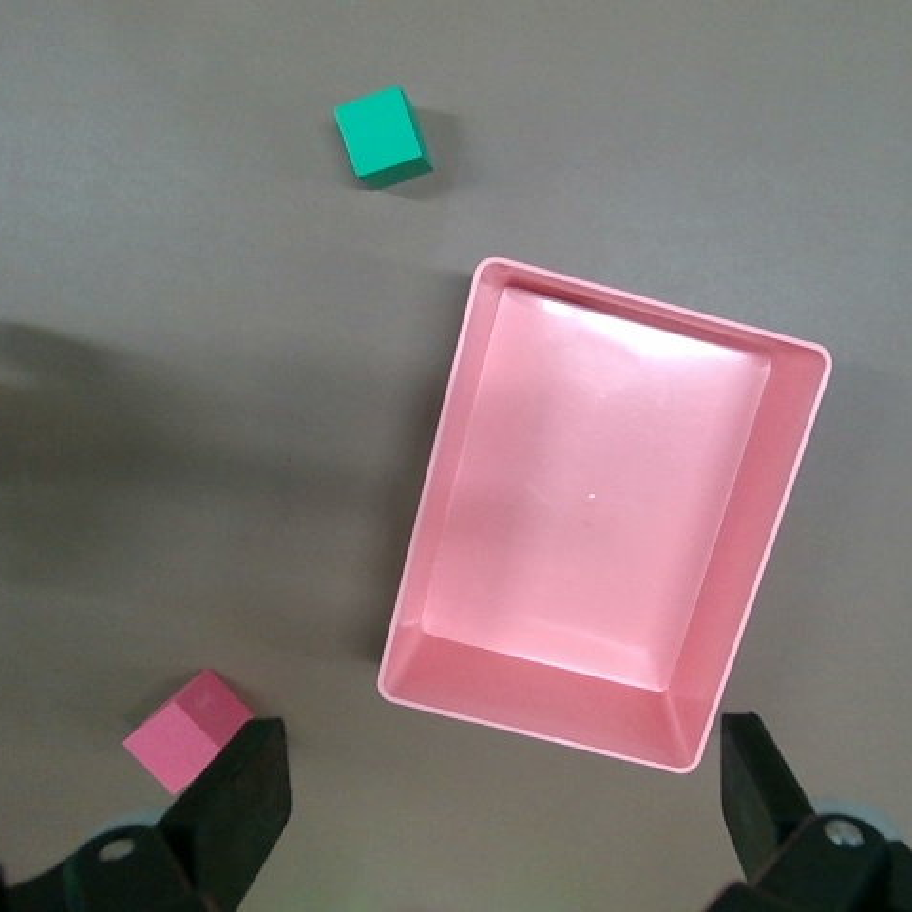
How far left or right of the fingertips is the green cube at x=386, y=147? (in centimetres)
Roughly 10.0 cm left for the green cube at x=386, y=147.
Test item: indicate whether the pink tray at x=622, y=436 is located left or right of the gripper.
From what I can see, right.
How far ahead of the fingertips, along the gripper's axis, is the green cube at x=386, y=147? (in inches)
About 14.5 in.
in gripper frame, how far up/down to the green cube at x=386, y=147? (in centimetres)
For the arm to point straight at the green cube at x=386, y=147, its up/down shift in the end effector's frame is 23.3 cm up.
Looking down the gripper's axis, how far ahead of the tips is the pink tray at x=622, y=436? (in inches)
Approx. 16.9 in.
